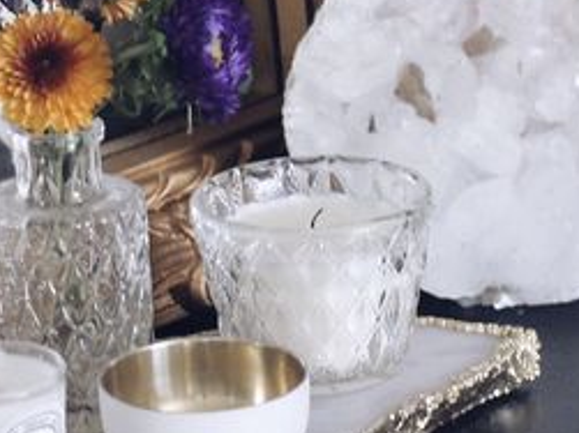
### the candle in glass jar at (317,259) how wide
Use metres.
Around 0.077 metres, I'd say.

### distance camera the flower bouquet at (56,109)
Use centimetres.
About 108.8 centimetres from the camera.

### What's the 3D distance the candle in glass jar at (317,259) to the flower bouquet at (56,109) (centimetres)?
Around 9.6 centimetres, point to point.

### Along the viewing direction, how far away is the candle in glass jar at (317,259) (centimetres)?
Around 111.5 centimetres.

